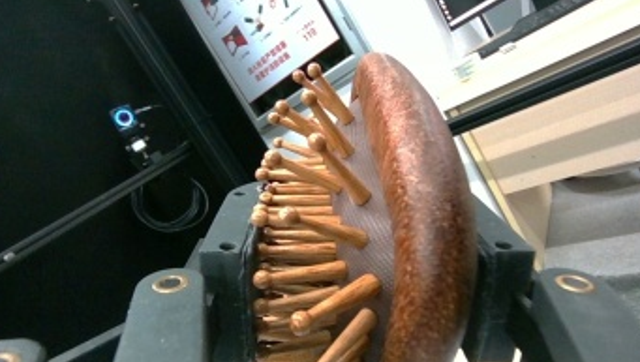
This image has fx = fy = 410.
How much distance separates the camera from the spot at pixel (312,182)? (Unit: metres)

0.11 m

How much distance separates the camera from the spot at pixel (573,227)? (Unit: metres)

1.53 m

How much distance separates the camera from the spot at pixel (541,164)? (Unit: metres)

1.28 m

How much distance separates the camera from the spot at pixel (42,12)? (Unit: metres)

1.25 m

How much distance separates the camera from the spot at pixel (162,57)? (Unit: metres)

1.40 m

How much distance separates the camera from the spot at pixel (47,47)? (Unit: metres)

1.24 m

